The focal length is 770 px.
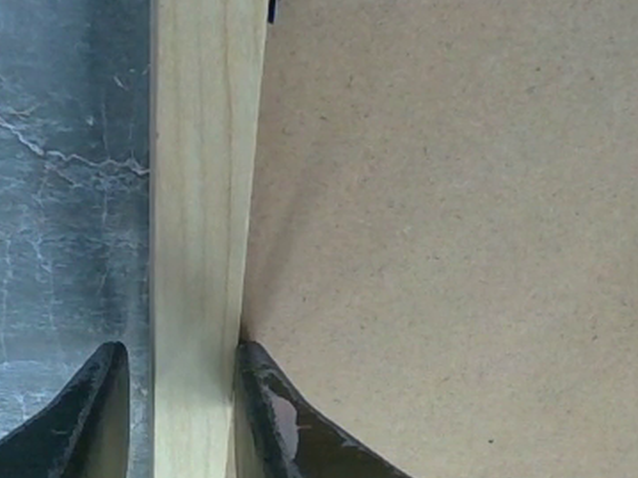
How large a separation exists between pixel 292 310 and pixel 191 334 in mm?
21

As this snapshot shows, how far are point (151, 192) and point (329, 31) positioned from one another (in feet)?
0.127

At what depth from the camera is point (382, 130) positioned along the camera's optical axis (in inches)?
5.35

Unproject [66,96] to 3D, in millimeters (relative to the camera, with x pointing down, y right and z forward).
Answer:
(-23, -41, 121)

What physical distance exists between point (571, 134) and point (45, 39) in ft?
0.304

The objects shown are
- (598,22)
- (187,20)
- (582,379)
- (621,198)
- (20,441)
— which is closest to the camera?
(20,441)

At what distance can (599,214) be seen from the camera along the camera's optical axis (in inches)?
6.27

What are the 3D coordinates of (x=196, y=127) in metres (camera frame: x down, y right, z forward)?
(-0.018, -0.020, 0.123)

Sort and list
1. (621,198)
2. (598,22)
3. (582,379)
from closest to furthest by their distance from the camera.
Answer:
(598,22), (621,198), (582,379)

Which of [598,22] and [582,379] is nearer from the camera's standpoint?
[598,22]

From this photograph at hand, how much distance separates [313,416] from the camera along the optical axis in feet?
0.343

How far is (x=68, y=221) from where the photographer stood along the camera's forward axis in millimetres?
133

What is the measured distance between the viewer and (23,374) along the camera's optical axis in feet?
0.493

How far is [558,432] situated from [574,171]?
0.073 m

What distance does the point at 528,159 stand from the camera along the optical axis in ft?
0.482

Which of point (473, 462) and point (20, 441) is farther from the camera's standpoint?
point (473, 462)

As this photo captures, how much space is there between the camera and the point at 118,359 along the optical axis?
12.8 centimetres

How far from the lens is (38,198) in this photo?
0.424ft

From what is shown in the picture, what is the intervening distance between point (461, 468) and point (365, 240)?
0.244 feet

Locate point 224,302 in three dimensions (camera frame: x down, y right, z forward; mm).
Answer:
(12, -18, 144)

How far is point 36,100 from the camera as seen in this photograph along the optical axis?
120mm

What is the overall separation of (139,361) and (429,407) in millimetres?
66

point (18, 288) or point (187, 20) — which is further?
point (18, 288)
